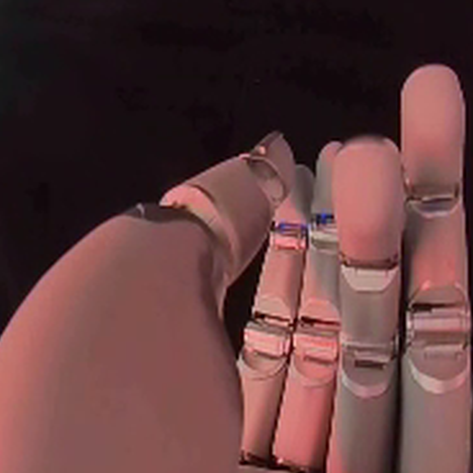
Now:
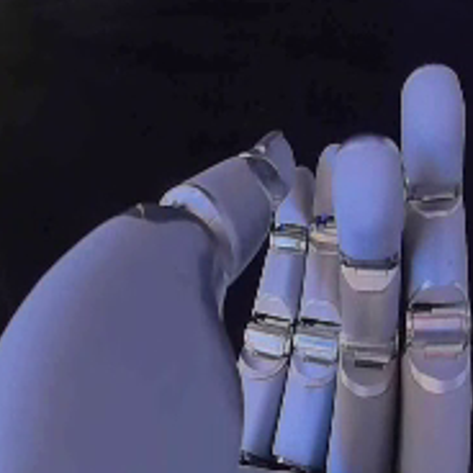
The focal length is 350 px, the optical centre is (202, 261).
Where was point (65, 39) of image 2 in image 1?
[61, 17]
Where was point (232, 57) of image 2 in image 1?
[228, 30]
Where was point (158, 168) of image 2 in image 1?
[155, 140]
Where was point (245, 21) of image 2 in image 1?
out of view
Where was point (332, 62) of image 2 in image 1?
[327, 34]
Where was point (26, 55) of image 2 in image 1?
[23, 34]
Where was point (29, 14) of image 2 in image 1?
out of view
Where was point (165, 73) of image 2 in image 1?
[162, 47]
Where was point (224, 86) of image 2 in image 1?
[221, 58]
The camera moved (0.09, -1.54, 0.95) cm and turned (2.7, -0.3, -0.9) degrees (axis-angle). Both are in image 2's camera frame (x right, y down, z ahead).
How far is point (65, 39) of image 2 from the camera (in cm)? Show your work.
Same point in image 1: (61, 17)
Lens distortion: too large to triangulate
Depth ≈ 83.9 cm
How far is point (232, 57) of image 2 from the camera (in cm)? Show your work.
Same point in image 1: (228, 30)
Lens distortion: too large to triangulate
Depth ≈ 67.3 cm
